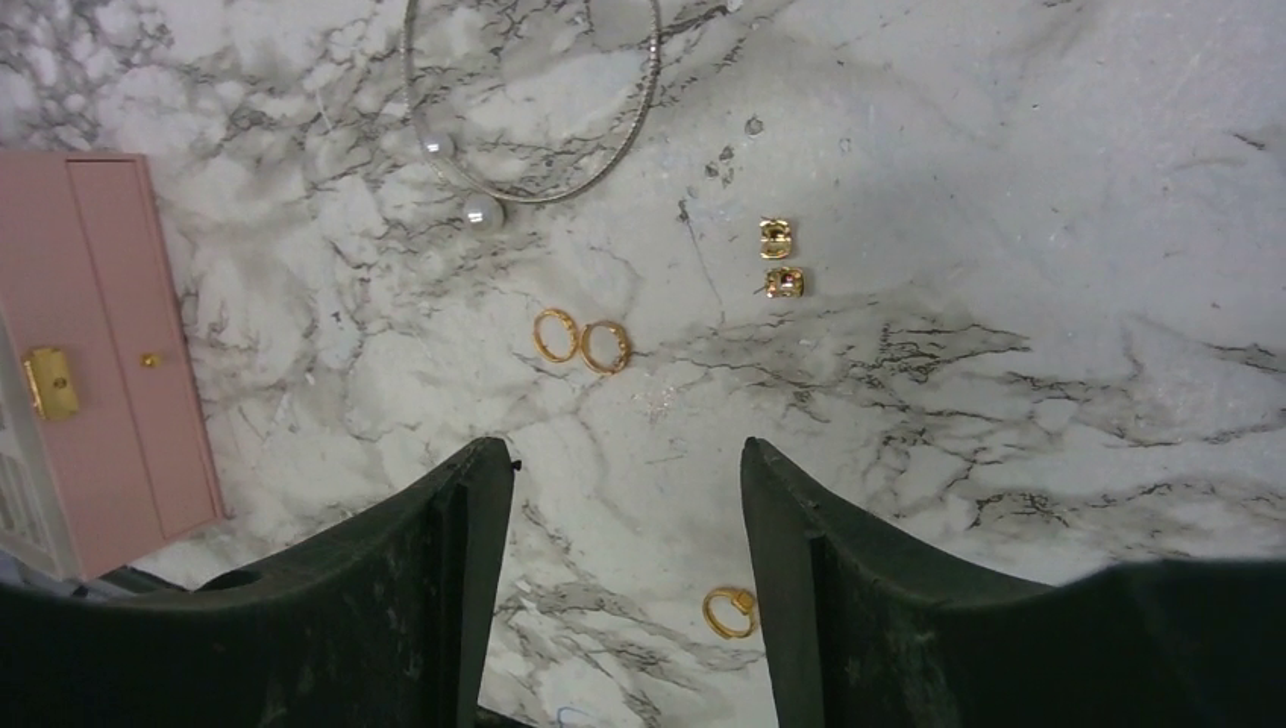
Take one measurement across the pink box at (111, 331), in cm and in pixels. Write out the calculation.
Real size ≈ 23.0 cm
Endpoints: (111, 153), (111, 567)
Size in pixels = 567 - 153 = 414 px
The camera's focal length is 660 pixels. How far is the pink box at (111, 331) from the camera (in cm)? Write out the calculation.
Distance = focal length × real size / size in pixels = 660 × 23.0 / 414 = 36.7 cm
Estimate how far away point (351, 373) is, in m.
0.326
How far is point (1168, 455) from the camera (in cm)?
17.2
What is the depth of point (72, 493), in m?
0.350
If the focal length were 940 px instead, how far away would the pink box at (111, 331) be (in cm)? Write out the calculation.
Distance = focal length × real size / size in pixels = 940 × 23.0 / 414 = 52.2 cm
